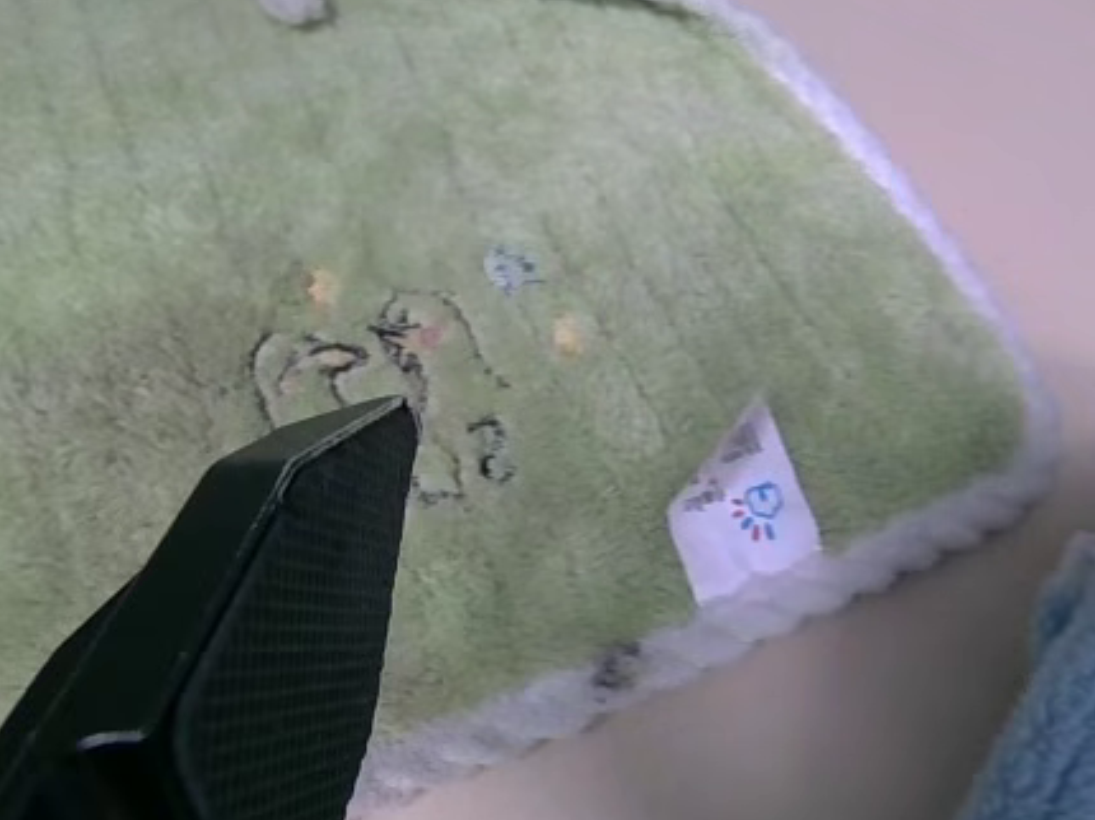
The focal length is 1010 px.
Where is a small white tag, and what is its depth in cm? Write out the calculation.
Position in the image: (742, 520)
Edge pixels: (670, 529), (794, 477)
Apparent size = sqrt((794 - 670)^2 + (529 - 477)^2) = 134 px
True size: about 2.3 cm
Distance = focal length * true size / apparent size = 1010 * 2.3 / 134 = 17.3 cm
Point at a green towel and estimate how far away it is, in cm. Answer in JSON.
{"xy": [182, 225], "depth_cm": 19.4}
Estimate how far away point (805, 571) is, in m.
0.16
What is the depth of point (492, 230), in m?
0.20
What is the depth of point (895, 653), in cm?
15.7
